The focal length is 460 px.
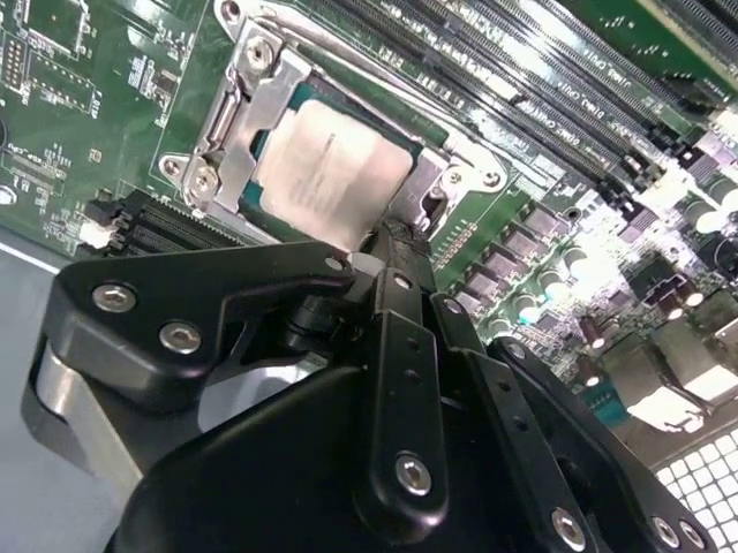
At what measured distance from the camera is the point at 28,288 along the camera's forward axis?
0.556ft

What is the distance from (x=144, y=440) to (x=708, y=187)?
0.173 m

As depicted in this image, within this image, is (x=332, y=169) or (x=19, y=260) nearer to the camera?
(x=332, y=169)

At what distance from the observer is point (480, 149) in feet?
0.477

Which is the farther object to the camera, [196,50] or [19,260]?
[19,260]

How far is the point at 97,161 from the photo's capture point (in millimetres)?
159

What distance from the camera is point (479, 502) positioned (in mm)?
71

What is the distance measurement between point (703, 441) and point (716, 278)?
0.060m

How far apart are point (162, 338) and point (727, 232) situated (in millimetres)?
181

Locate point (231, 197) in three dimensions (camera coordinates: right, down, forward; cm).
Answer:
(-4.6, -2.6, 15.6)

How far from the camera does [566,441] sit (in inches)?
3.84

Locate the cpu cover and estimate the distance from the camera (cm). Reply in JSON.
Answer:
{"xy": [242, 121], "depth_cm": 14.0}

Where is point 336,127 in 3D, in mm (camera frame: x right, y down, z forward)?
(-9, -44, 138)

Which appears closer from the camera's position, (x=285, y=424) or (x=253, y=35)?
(x=285, y=424)

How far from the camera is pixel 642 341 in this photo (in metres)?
0.181

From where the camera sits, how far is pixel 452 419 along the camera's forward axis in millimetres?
88

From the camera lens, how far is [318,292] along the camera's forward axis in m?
0.104

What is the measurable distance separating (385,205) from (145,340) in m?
0.100
